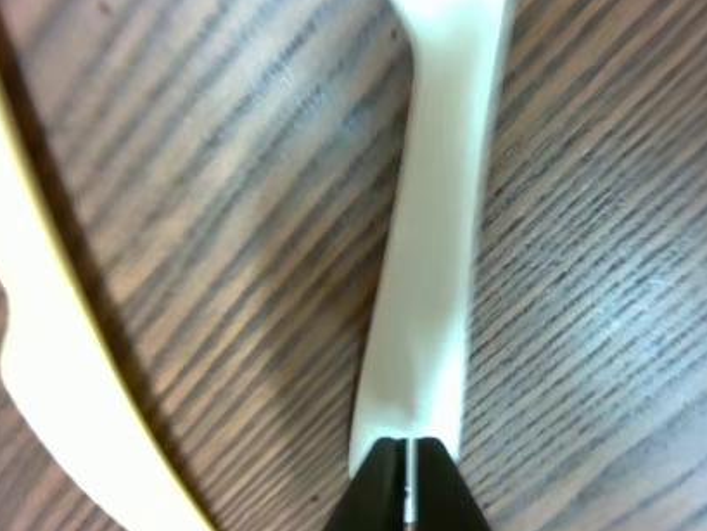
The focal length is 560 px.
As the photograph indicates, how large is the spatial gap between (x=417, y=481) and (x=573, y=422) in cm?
5.3

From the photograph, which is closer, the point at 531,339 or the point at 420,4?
the point at 420,4

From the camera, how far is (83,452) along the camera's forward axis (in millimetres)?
124

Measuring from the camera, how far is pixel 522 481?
0.121m

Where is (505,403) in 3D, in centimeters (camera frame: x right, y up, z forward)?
(3.2, -2.9, 11.3)

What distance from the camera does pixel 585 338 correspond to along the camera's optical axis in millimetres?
106

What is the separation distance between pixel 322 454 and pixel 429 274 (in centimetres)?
4.9

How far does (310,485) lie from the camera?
5.04 inches

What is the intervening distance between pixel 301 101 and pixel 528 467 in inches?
3.49

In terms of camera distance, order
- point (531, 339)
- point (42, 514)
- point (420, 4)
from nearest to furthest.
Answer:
point (420, 4) → point (531, 339) → point (42, 514)

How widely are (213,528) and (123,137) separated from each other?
92 mm

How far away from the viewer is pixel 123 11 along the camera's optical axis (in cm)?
9.3

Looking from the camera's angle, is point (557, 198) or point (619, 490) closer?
point (557, 198)

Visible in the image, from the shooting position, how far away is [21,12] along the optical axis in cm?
9.5

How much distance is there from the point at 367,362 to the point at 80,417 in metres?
0.060

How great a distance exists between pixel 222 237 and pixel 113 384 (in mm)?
38

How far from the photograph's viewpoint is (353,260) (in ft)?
0.345

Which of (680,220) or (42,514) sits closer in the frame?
(680,220)

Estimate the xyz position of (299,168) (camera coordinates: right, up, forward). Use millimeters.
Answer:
(-9, 17, 100)

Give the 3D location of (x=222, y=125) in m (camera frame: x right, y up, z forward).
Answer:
(-0.022, 0.024, 0.098)

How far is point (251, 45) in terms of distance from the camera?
0.093 m

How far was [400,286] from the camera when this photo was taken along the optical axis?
0.105 meters

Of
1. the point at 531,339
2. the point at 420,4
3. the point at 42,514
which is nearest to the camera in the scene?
the point at 420,4
